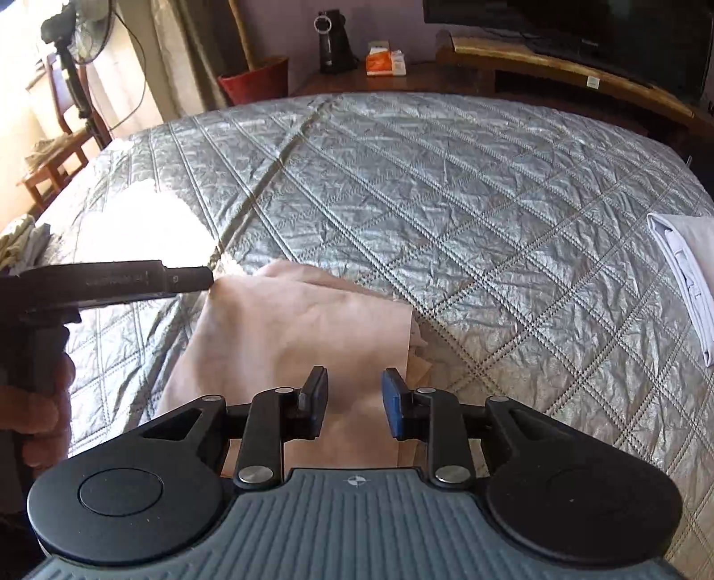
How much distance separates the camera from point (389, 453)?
0.451ft

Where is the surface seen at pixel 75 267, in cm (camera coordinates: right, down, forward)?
(-13.1, -1.5, 11.4)

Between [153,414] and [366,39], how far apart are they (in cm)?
139.5

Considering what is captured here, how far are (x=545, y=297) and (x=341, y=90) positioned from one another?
3.009 feet

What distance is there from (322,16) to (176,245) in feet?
3.360

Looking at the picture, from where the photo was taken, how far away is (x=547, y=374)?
7.09 inches

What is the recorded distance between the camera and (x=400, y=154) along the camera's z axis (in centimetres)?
34.3

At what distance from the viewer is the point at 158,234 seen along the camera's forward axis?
32.1cm

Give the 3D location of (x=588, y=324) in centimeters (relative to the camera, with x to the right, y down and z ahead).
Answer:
(16.4, 1.8, 19.4)

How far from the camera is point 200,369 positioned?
6.98 inches

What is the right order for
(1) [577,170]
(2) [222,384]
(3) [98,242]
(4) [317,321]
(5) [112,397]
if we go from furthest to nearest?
(3) [98,242]
(1) [577,170]
(5) [112,397]
(4) [317,321]
(2) [222,384]

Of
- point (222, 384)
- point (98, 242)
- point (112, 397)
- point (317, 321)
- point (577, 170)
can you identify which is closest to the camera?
point (222, 384)

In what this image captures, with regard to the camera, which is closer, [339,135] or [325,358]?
[325,358]

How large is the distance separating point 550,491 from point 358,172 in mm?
329

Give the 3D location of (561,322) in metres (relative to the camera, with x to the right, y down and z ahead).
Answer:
(0.142, 0.016, 0.199)

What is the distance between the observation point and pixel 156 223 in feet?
1.098

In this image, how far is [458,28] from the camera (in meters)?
0.840

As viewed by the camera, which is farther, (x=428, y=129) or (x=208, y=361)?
(x=428, y=129)

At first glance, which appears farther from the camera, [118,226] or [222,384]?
[118,226]

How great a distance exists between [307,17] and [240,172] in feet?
3.759

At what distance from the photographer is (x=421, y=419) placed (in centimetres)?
9.4

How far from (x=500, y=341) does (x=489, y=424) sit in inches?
5.11

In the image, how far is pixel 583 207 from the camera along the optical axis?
0.267m
